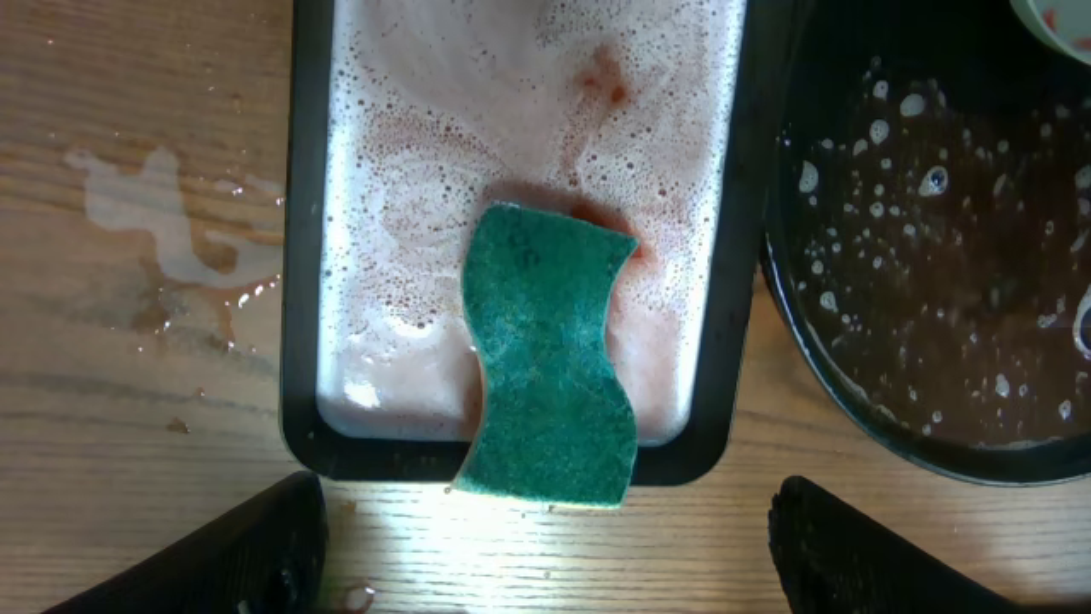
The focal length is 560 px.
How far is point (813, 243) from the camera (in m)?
0.276
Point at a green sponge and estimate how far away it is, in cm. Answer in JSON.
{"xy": [549, 348], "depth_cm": 22.7}
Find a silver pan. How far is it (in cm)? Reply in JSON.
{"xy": [307, 256], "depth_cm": 23.2}
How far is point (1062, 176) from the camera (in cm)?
29.4
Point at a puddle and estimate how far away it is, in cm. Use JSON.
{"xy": [154, 215], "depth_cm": 22.8}
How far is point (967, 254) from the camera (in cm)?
29.2
